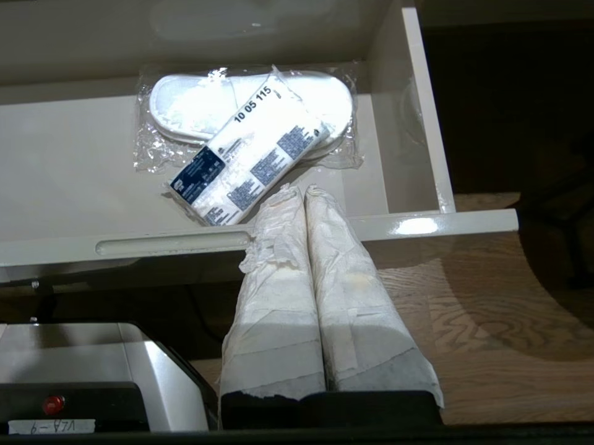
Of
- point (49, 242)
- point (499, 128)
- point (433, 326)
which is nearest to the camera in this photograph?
point (49, 242)

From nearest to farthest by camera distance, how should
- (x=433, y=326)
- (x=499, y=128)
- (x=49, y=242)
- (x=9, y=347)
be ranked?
(x=49, y=242), (x=9, y=347), (x=433, y=326), (x=499, y=128)

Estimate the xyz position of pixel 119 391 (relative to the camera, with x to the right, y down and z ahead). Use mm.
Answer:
(-274, 262, 593)

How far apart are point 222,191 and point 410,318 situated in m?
0.593

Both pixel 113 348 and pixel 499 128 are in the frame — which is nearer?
pixel 113 348

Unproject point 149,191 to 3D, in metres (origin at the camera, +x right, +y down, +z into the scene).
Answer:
(-0.203, -0.042, 0.533)

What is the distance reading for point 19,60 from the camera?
50.5cm

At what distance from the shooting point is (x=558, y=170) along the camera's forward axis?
1.018 m

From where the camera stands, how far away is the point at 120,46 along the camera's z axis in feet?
1.647

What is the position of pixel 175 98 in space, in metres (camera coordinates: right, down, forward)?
(-0.166, -0.169, 0.532)

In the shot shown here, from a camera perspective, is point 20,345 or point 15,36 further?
point 20,345

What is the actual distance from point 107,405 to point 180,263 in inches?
15.38

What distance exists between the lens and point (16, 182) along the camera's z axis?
1.715 feet

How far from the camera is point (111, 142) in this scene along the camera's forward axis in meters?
0.546

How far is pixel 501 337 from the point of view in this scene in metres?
0.914

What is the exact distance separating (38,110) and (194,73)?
0.236 m

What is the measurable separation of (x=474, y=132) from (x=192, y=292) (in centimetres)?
78.6

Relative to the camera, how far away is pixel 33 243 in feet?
0.975

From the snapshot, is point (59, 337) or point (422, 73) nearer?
point (422, 73)

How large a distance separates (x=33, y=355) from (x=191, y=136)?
0.425 m

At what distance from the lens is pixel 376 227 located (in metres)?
0.326

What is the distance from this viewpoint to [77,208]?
52.0cm

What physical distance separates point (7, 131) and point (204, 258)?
42.4cm
